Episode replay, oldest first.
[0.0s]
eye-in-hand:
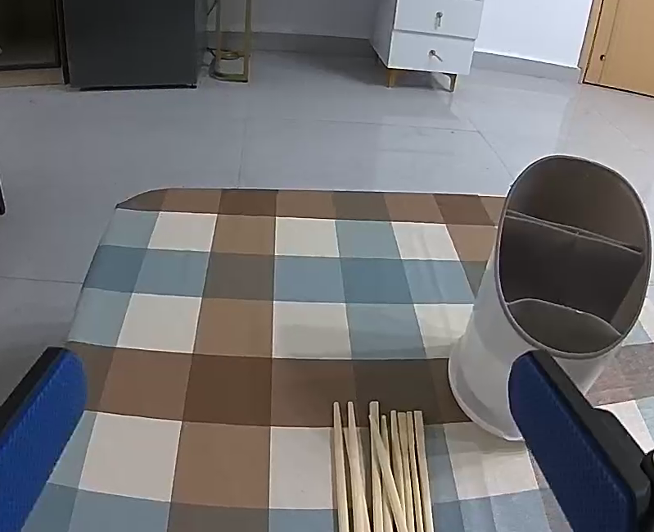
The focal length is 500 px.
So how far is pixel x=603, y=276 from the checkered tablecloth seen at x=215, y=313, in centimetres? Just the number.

30.5

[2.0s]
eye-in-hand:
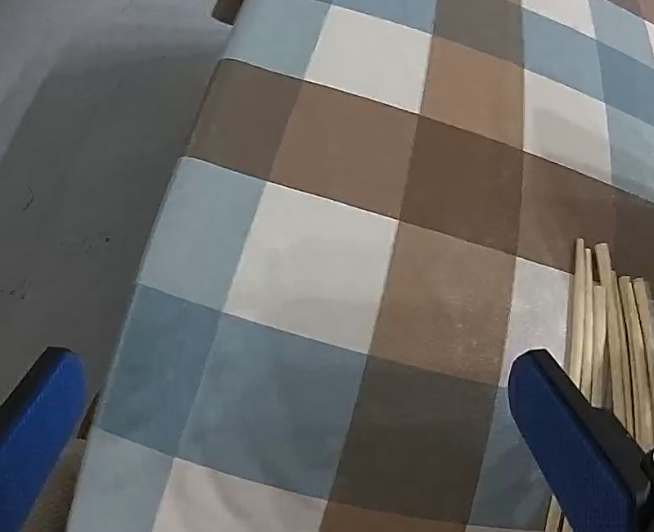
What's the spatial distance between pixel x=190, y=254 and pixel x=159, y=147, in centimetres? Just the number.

45.0

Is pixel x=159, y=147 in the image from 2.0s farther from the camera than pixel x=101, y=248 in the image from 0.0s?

Yes

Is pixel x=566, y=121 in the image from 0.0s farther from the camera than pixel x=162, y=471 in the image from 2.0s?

Yes

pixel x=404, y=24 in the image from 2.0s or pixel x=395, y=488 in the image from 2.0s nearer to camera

pixel x=395, y=488 in the image from 2.0s

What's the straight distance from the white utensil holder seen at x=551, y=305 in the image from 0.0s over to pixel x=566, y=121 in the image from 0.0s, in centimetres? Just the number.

186.5

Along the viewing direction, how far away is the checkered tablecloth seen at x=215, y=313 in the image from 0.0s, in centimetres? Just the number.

42.0

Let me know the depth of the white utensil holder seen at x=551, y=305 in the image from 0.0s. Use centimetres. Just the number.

29.9

